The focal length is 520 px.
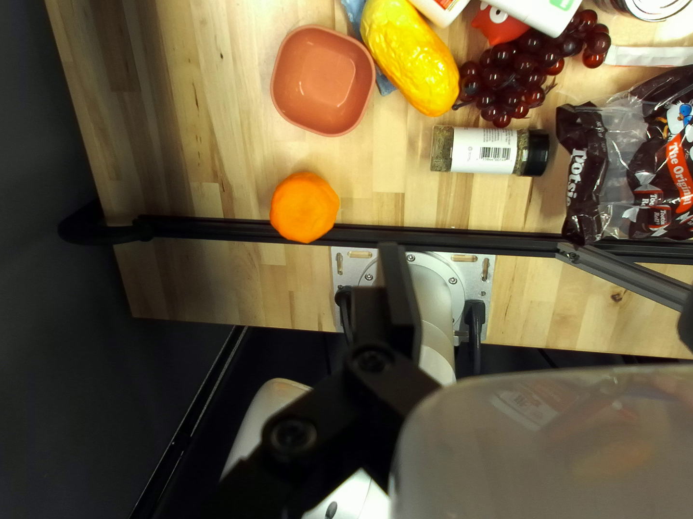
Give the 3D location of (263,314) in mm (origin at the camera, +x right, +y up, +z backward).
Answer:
(-108, -72, -667)

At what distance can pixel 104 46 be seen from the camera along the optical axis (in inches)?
20.76

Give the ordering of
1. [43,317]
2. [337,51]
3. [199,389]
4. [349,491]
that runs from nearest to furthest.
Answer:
[349,491]
[337,51]
[43,317]
[199,389]

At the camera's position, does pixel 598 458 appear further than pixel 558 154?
No

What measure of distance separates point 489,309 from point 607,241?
0.149 m

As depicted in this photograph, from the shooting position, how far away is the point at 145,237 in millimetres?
598

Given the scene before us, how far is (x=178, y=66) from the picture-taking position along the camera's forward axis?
0.526 metres

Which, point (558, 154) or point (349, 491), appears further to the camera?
point (558, 154)

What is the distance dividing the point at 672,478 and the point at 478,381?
0.086 feet

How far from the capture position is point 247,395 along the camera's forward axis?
3.179 feet

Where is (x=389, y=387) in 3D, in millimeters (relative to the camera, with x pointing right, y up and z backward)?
(8, -24, -95)

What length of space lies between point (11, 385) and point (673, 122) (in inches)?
27.08

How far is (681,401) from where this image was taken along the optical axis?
7.3cm

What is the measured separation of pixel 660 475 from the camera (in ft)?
0.207

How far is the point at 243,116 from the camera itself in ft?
1.777

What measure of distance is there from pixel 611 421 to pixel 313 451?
0.048 meters

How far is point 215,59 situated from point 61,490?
53.4 centimetres

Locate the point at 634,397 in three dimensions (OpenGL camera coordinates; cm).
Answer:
(4.1, -2.0, -7.4)

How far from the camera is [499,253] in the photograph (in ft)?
1.819

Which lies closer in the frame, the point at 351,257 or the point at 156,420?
the point at 351,257

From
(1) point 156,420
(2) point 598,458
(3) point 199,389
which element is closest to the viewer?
(2) point 598,458

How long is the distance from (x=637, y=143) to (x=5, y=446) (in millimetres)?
685

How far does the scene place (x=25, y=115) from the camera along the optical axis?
0.539 metres
